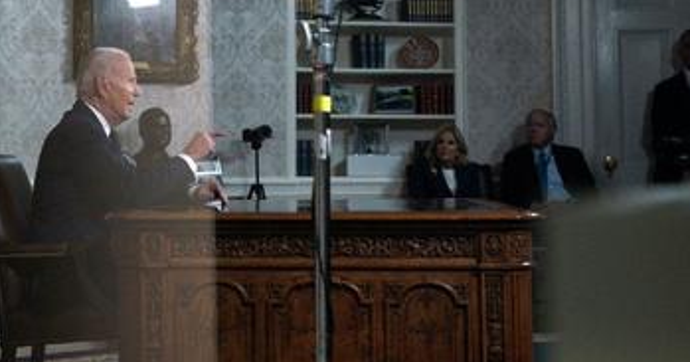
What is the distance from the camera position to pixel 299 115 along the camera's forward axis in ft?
21.2

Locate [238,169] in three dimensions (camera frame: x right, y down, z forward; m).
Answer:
(-0.63, -0.07, 6.29)

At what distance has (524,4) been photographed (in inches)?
261

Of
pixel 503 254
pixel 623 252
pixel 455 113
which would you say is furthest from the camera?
pixel 455 113

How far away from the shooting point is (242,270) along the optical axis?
2.76 metres

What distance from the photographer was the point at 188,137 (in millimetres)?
6073

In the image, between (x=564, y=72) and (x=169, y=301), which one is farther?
(x=564, y=72)

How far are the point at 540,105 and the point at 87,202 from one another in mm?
3967

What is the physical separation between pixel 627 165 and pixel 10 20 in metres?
3.79

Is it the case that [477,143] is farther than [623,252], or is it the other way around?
[477,143]

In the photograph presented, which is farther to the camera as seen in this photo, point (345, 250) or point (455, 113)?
point (455, 113)

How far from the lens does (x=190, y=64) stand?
6026 millimetres

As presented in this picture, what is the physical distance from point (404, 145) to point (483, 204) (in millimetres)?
3616

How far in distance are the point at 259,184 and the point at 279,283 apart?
3361mm

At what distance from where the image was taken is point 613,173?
6524 millimetres

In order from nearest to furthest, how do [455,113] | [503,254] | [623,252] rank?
[623,252] → [503,254] → [455,113]

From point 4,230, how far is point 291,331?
971 mm

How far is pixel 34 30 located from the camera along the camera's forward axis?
570cm

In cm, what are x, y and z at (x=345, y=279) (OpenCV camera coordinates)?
(0, 25, 274)

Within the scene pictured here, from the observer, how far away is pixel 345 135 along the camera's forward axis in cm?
656

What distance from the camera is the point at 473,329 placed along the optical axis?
2719 millimetres

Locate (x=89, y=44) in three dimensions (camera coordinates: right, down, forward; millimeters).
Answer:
(-1396, -746, 5791)

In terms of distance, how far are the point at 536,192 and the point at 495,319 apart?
3544 millimetres
